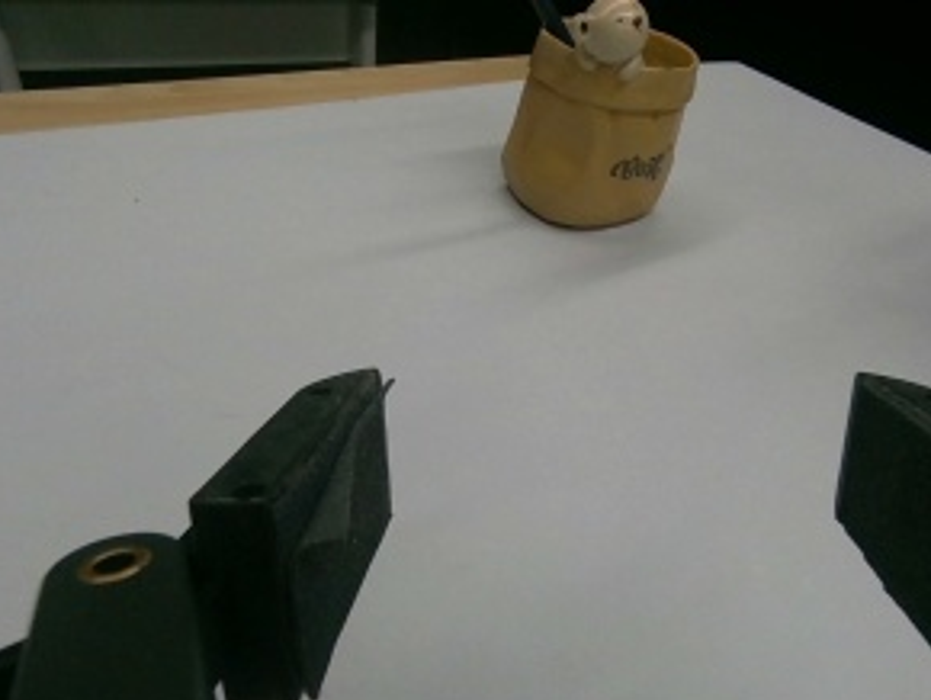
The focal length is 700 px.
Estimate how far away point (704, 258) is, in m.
0.347
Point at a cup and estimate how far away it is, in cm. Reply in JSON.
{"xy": [598, 120], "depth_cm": 30.5}
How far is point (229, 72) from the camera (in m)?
1.533
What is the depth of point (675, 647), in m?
0.182
